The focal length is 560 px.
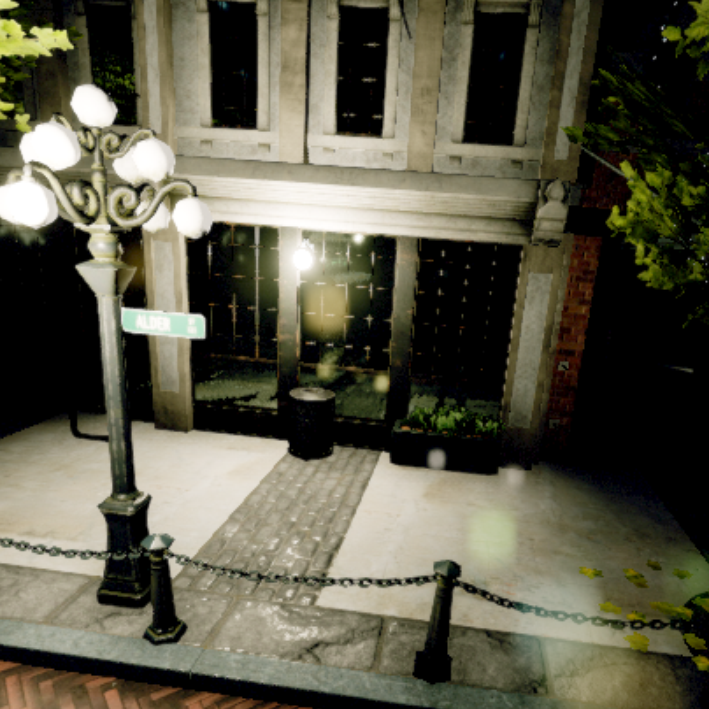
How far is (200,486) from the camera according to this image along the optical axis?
262 inches

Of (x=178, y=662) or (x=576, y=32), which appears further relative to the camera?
(x=576, y=32)

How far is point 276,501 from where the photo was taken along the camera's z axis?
20.8 ft

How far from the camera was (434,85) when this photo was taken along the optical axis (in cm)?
695

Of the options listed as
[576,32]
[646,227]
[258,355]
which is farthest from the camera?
[258,355]

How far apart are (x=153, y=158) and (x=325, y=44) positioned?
14.5ft

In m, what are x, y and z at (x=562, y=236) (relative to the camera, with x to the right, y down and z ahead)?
(2.51, -1.39, 6.71)

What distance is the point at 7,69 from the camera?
6270 mm

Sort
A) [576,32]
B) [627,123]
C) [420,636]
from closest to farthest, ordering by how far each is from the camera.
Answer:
[627,123] → [420,636] → [576,32]

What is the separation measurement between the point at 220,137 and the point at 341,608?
600cm

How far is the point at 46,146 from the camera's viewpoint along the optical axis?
351 centimetres

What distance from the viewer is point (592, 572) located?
496cm

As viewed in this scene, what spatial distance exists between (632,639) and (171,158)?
483cm

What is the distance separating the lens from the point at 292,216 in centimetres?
750

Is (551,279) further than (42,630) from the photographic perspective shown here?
Yes

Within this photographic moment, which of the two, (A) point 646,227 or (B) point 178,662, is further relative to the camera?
(A) point 646,227

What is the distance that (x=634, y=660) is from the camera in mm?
3872

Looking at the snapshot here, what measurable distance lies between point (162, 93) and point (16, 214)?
492 centimetres

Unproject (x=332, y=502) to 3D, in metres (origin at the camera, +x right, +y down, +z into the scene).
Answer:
(-0.24, 1.72, 6.35)

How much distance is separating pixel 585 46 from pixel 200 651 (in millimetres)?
7200

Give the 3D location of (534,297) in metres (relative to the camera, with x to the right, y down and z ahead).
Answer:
(2.34, -0.71, 7.17)

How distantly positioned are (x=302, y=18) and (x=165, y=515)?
587 centimetres

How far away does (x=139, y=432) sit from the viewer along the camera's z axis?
8.38m
